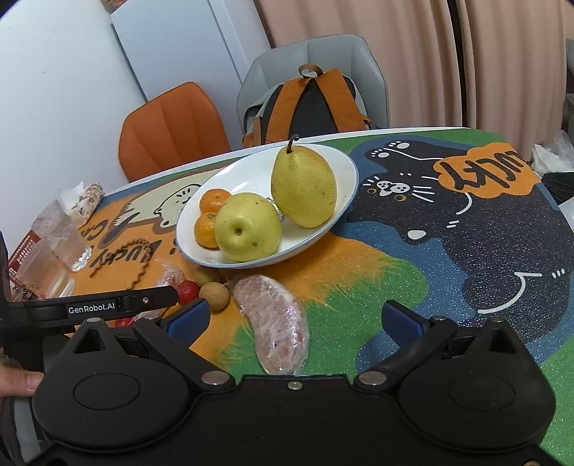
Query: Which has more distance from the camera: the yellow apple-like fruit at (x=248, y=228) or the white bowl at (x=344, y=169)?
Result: In terms of distance to the camera, between the white bowl at (x=344, y=169) and the yellow apple-like fruit at (x=248, y=228) the larger belongs to the white bowl.
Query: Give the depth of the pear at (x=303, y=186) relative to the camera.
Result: The range from the camera to the pear at (x=303, y=186) is 218 millimeters.
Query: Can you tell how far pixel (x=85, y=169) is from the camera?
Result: In this image, the depth of pixel (x=85, y=169) is roughly 769 millimeters.
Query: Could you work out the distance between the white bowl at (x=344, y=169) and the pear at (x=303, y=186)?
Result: The distance of the white bowl at (x=344, y=169) from the pear at (x=303, y=186) is about 81 millimeters.
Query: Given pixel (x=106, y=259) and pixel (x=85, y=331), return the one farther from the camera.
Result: Given pixel (x=106, y=259) and pixel (x=85, y=331), the farther one from the lens is pixel (x=106, y=259).
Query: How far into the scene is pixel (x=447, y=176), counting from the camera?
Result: The camera is separated from pixel (x=447, y=176) by 274 millimeters.
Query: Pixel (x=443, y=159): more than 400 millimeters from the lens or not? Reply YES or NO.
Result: NO
